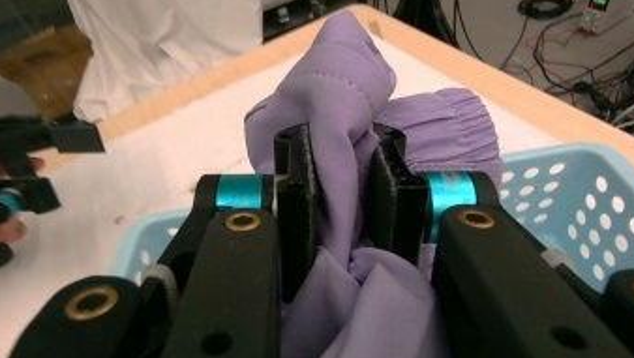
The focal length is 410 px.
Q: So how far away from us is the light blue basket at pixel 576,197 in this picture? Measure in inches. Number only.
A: 10.0
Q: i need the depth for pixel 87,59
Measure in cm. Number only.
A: 164.2
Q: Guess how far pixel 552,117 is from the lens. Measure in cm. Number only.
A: 39.5
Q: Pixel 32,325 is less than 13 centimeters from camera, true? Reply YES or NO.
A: YES.
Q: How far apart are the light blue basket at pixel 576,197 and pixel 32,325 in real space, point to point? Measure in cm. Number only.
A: 28.3
